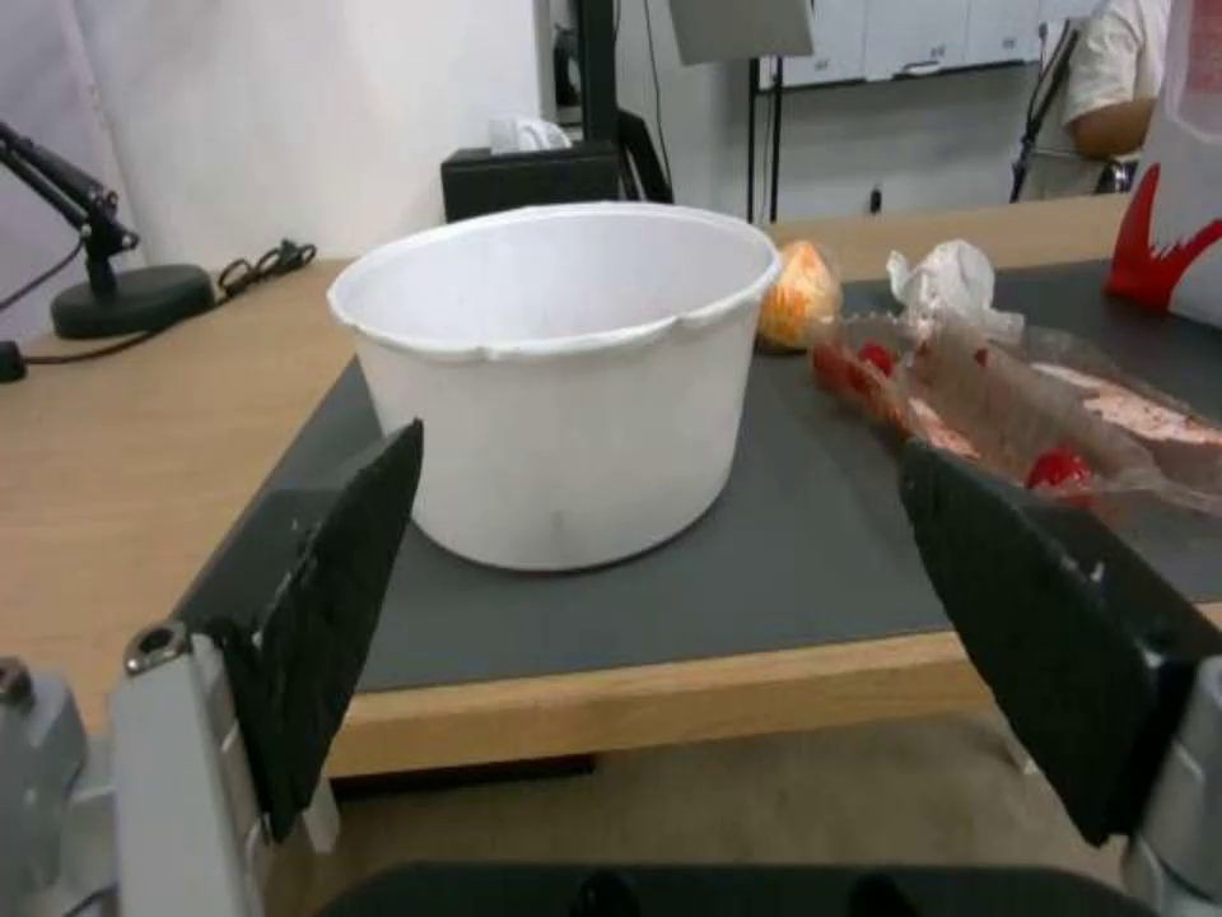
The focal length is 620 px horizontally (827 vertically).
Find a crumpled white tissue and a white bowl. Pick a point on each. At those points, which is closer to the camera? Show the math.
Crumpled white tissue: at (948, 283), depth ~ 48.2 cm
White bowl: at (559, 383), depth ~ 24.6 cm
Compare the depths: 24.6 < 48.2
Closer: white bowl
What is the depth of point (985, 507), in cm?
9.7
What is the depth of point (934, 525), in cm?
11.2
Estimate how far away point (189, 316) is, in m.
0.67
